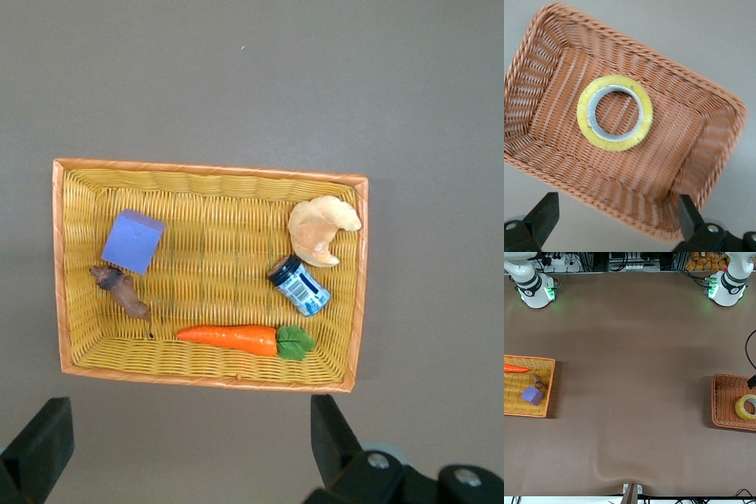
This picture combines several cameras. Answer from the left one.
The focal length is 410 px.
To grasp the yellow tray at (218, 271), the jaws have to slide right.
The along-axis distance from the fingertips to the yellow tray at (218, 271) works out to 42 centimeters.
